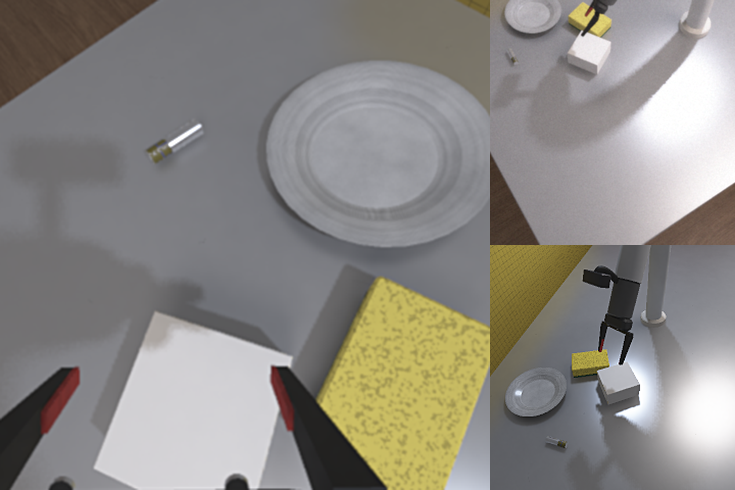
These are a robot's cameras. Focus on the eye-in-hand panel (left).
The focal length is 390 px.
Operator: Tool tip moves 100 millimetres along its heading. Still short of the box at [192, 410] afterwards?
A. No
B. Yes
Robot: A
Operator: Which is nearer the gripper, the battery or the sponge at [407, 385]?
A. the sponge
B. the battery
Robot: A
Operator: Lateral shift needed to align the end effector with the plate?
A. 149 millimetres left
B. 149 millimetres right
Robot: B
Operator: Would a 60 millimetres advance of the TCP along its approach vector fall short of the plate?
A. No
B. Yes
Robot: B
